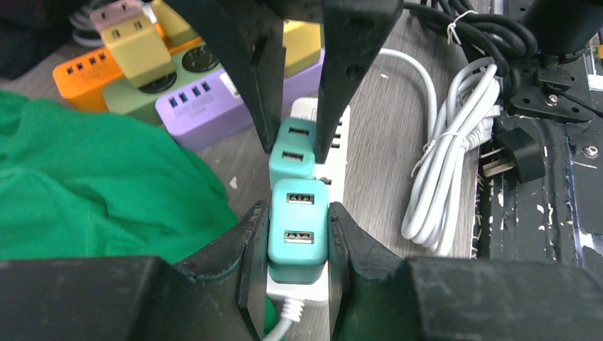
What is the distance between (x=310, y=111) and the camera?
25.1 centimetres

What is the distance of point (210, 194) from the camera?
0.222 metres

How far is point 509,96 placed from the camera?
0.851 feet

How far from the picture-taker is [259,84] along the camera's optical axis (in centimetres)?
14.1

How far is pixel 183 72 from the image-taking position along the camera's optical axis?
0.927 feet

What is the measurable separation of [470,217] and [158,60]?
28.5 centimetres

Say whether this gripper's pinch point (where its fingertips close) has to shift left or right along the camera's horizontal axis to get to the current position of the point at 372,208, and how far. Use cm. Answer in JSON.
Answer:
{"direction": "right", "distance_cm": 5.9}

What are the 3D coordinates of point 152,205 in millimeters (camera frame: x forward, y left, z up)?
(205, 100, -22)

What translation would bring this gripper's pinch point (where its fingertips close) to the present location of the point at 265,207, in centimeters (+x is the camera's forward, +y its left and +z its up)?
(-1.3, 1.3, 0.2)

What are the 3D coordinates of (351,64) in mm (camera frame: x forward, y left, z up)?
(118, -19, 42)

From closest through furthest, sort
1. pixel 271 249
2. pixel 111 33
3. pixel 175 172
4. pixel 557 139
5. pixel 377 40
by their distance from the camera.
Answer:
pixel 377 40
pixel 271 249
pixel 175 172
pixel 111 33
pixel 557 139

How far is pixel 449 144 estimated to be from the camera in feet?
0.720

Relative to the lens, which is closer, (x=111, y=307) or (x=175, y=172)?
(x=111, y=307)

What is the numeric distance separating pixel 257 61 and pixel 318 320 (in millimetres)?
166

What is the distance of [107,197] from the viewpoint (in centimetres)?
20.8

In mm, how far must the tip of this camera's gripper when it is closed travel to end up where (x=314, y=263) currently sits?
33

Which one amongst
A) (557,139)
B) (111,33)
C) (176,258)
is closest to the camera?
(176,258)

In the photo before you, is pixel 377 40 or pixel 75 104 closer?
pixel 377 40

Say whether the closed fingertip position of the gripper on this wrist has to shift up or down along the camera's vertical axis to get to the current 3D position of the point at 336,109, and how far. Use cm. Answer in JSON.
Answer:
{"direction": "up", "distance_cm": 4.7}

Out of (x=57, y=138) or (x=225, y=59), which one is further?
(x=57, y=138)

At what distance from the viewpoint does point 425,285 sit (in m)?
0.033

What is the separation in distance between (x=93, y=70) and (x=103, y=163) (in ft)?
0.389

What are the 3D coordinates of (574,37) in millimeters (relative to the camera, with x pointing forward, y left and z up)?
(271, -244, 121)

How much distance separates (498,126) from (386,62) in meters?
0.124

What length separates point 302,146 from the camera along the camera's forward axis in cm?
18.1

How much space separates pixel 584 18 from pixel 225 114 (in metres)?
0.313

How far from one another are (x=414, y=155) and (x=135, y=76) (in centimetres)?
24.8
